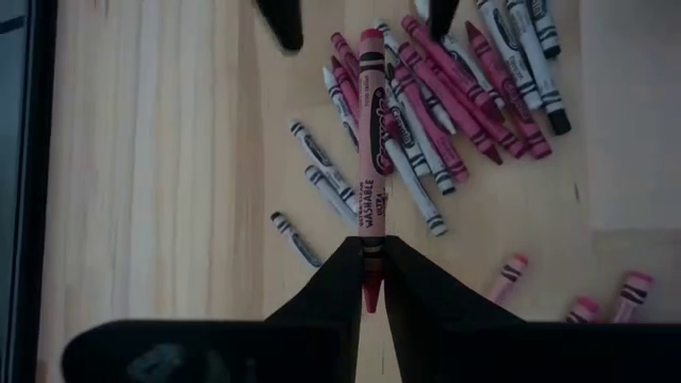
foreground pick, the spot at [249, 52] vs the spot at [557, 44]	spot at [557, 44]
the spot at [208, 175] distance from viewpoint (mm)	278
the spot at [565, 214] distance from viewpoint (mm)	182
less depth (the spot at [469, 132] vs the spot at [284, 210])	spot at [469, 132]
the spot at [412, 140] z-depth (mm)	209
